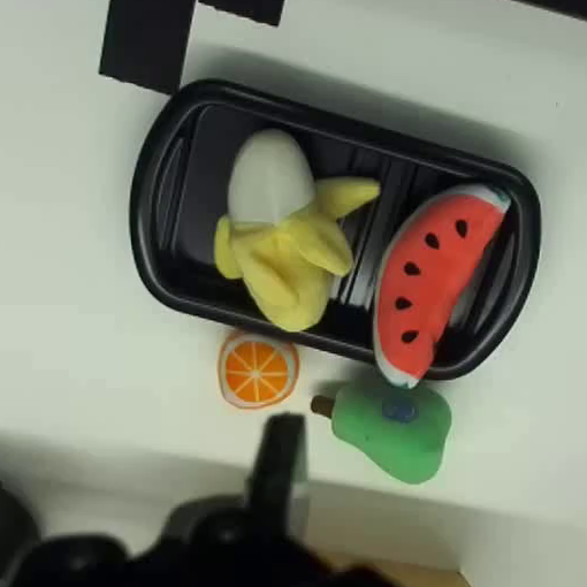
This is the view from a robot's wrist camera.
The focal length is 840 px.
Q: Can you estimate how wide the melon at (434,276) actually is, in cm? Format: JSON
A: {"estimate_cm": 5.5}
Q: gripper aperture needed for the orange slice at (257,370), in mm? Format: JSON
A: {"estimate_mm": 56}
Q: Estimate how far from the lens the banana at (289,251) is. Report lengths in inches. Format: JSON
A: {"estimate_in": 20.2}
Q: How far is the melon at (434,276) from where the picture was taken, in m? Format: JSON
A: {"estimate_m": 0.521}
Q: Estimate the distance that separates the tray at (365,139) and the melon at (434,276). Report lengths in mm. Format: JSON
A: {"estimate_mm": 93}
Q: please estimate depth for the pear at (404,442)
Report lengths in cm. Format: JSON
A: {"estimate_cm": 55.8}
